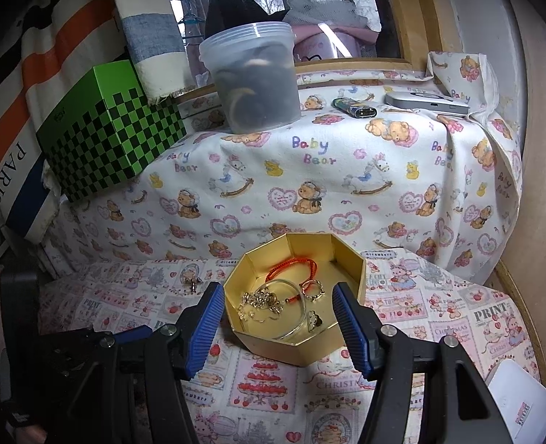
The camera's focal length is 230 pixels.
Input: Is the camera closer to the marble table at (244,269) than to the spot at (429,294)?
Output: I can't spot any marble table.
